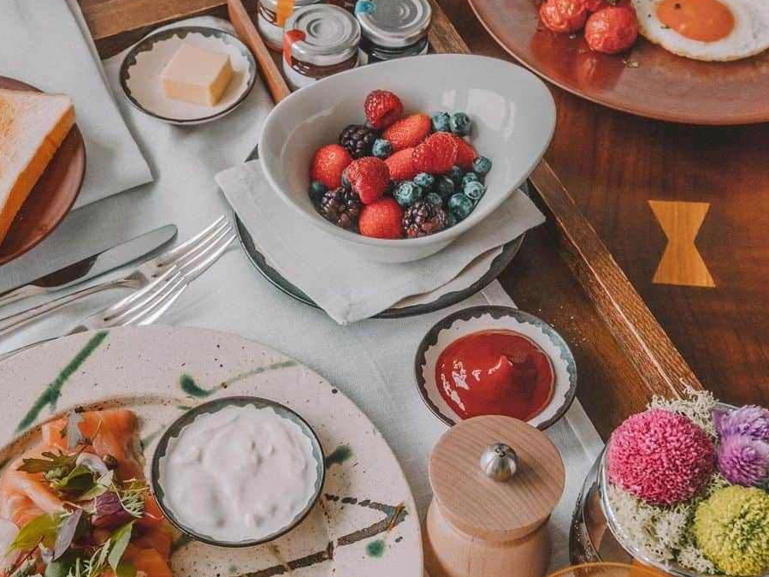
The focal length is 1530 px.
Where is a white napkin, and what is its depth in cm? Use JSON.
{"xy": [351, 267], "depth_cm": 71.4}
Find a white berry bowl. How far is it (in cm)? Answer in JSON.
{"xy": [420, 90], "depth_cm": 74.2}
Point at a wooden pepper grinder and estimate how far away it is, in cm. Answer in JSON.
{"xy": [491, 508], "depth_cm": 58.8}
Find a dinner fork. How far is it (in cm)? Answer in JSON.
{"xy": [65, 300], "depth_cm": 71.9}
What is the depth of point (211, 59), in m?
0.79
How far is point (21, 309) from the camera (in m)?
0.72
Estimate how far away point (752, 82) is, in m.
0.78
